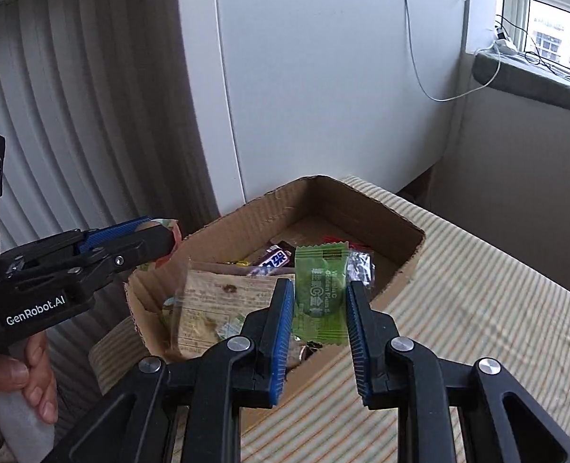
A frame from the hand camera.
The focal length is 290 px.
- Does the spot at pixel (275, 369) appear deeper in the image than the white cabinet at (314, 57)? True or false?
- false
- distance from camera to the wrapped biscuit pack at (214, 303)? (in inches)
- Looks like 9.1 inches.
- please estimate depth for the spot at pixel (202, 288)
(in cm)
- About 23.9 centimetres.
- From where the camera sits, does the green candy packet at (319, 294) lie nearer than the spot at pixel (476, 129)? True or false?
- true
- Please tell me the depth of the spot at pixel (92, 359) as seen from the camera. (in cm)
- Approximately 25.4 centimetres.
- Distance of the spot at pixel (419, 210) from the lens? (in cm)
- 37.6 centimetres or so.
